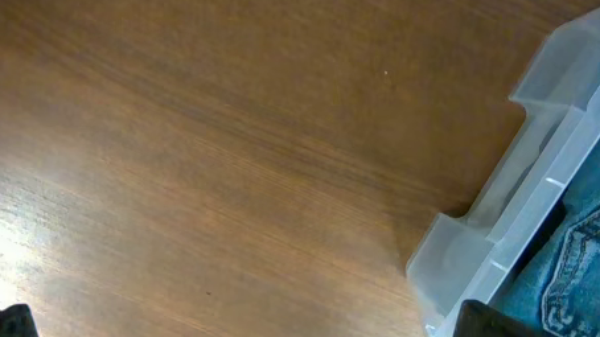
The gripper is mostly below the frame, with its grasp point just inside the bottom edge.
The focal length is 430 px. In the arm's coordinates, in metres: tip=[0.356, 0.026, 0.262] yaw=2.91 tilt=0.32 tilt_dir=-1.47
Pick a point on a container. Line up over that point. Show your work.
Container: pixel (596, 54)
Spot straight below the gripper: (283, 165)
Offset right in the picture ≈ 0.175 m
Offset up in the picture ≈ 0.079 m
Picture right, in the arm's axes = (cos(yaw), sin(yaw)) = (cos(2.91), sin(2.91)) = (-0.973, 0.230)
Picture up, in the arm's axes = (-sin(yaw), cos(yaw)) = (-0.230, -0.973)
Move = offset right × picture right + offset up × picture up = 0.175 × (-0.973, 0.230) + 0.079 × (-0.230, -0.973) = (-0.188, -0.037) m
New position = tip + move = (0.356, 0.026) + (-0.188, -0.037) = (0.168, -0.011) m
Distance to move = √((-0.188)² + (-0.037)²) = 0.192 m
Lined up already (within 0.02 m)? 0.192 ≥ 0.02, so no
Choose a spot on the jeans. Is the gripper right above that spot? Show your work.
Jeans: pixel (587, 292)
Spot straight below the gripper: (283, 165)
Offset right in the picture ≈ 0.173 m
Offset up in the picture ≈ -0.051 m
Picture right, in the arm's axes = (cos(yaw), sin(yaw)) = (cos(2.91), sin(2.91)) = (-0.973, 0.230)
Picture up, in the arm's axes = (-sin(yaw), cos(yaw)) = (-0.230, -0.973)
Move = offset right × picture right + offset up × picture up = 0.173 × (-0.973, 0.230) + (-0.051) × (-0.230, -0.973) = (-0.157, 0.089) m
New position = tip + move = (0.356, 0.026) + (-0.157, 0.089) = (0.199, 0.115) m
Distance to move = √((-0.157)² + 0.089²) = 0.180 m
Lined up (within 0.02 m)? 0.180 ≥ 0.02, so no
